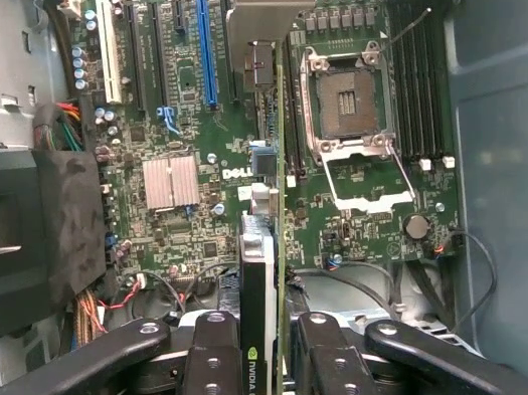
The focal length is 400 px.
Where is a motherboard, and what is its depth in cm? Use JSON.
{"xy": [186, 145], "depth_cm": 34.1}
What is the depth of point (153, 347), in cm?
9.2
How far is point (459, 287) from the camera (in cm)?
35.6
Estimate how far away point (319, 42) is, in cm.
34.1
